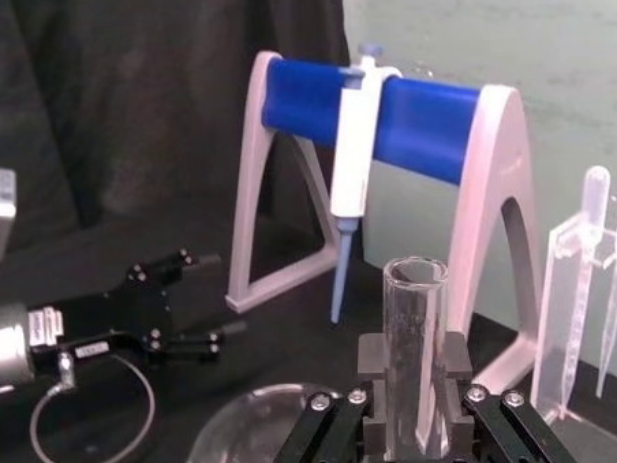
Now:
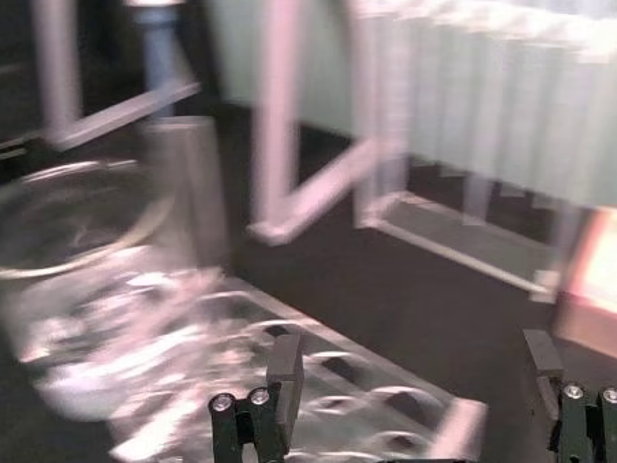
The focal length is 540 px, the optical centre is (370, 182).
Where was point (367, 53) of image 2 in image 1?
[551, 288]
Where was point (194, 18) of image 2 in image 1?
hidden
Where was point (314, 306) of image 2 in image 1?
out of view
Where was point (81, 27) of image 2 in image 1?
hidden
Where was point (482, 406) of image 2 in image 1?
out of view
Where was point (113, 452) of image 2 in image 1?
out of view
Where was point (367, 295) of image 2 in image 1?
out of view
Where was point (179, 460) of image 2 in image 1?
out of view
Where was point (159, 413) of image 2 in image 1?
out of view
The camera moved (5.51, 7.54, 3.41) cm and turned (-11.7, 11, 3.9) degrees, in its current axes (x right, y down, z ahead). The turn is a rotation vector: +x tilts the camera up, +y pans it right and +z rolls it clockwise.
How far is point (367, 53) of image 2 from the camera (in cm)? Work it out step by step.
Same point in image 1: (551, 288)
Lens distortion: small
With the camera's turn undone = (551, 288) rotated by (11.7, -11, -3.9) degrees = (442, 166)
Parallax in y = 166 - 53 = 113 px
Pixels from centre = 166 - 182 = -16 px
Depth = (focal length * move down - pixels from centre * move ahead) / parallax = (540 * 7.54 - (-16) * 3.41) / 113 = (4071.6 - (-54.56)) / 113 = 4126.16 / 113 = 36.5 cm
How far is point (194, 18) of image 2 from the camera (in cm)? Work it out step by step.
Same point in image 1: hidden, so can't triangulate
Estimated depth ~ 95.5 cm
